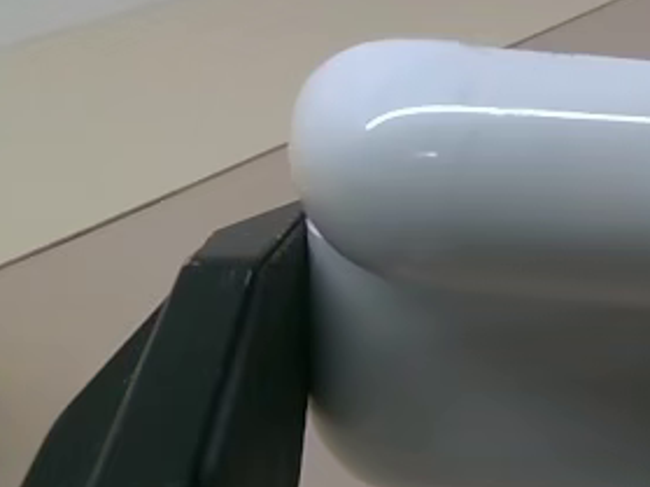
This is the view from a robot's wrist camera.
(1) From this vantage point, how far off is the spot at (422, 78)?
Solution: roughly 76 millimetres
(2) Estimate depth: the white case @ (588, 264).
Solution: roughly 74 millimetres
(3) distance from camera to the spot at (411, 378)?
Solution: roughly 88 millimetres
(4) Is the gap between the camera and the spot at (429, 283) smaller than 40 millimetres?
Solution: no
(5) When you look at this picture and think about how far things are from the camera, which would you say is nearer, the spot at (294, 355) or the spot at (59, 252)?
Solution: the spot at (294, 355)
(6) How far are the spot at (546, 75) and the white case @ (588, 264) from each other?
Solution: roughly 16 millimetres
(7) The spot at (546, 75) — depth?
Solution: roughly 75 millimetres
